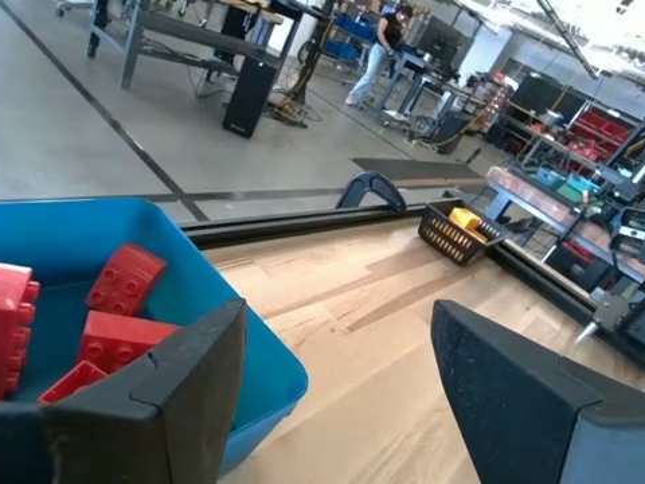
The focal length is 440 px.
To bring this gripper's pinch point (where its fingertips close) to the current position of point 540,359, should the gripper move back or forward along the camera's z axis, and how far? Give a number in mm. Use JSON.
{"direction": "back", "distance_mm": 34}

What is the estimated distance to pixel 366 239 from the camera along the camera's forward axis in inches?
23.35

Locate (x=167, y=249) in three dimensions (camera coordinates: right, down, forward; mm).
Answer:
(-108, 5, 299)

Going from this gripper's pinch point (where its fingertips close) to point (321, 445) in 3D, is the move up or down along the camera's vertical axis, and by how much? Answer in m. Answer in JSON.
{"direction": "down", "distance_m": 0.114}

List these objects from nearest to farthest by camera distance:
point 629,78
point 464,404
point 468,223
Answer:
point 464,404, point 468,223, point 629,78

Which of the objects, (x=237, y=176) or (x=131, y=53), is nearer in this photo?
(x=237, y=176)

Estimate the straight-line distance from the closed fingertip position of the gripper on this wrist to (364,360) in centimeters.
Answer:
28.0

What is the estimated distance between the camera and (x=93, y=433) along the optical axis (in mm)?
37

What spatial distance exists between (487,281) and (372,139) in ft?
15.58

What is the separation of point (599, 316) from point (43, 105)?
114.63 inches

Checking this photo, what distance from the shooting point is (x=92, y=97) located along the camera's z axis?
9.510ft

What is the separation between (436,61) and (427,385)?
5391 millimetres

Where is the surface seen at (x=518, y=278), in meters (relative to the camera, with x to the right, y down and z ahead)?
(0.324, 0.062, 0.731)

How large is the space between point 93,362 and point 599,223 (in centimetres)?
177.0

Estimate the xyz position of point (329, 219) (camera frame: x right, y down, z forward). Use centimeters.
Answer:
(0.9, -2.8, 56.1)

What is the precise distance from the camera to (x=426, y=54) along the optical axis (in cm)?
509.6

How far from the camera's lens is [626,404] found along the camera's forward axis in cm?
6.1

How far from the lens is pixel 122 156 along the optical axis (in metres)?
2.41

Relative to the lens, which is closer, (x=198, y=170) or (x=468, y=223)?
(x=468, y=223)

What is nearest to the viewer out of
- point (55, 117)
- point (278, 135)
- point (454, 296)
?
point (454, 296)

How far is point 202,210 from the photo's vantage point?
2301 mm

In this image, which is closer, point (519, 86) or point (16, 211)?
point (16, 211)

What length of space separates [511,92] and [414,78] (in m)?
1.17

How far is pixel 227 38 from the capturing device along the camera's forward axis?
3.48 meters

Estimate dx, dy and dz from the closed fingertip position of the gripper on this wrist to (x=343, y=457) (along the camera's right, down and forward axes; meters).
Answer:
(0.007, 0.122, 0.174)

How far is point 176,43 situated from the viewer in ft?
13.33

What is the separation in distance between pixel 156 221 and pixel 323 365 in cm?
17.0
